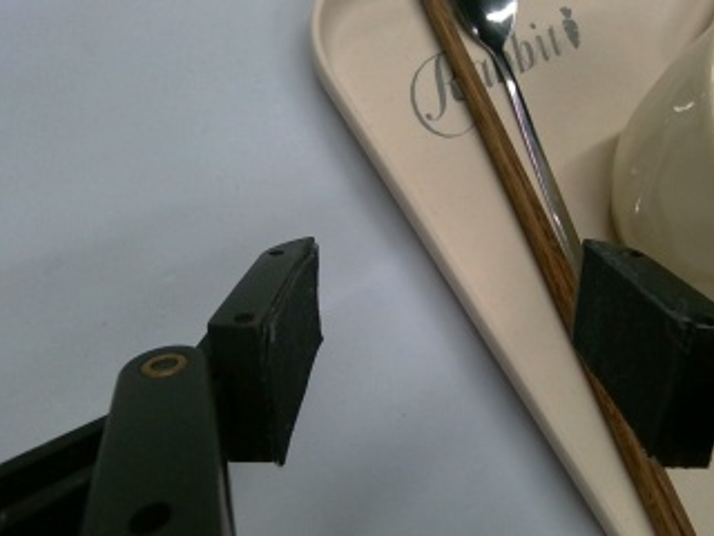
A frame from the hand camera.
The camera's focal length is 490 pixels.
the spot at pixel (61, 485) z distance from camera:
66 mm
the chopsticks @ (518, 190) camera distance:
173 mm
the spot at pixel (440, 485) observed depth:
147 mm
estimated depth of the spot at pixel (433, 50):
181 mm
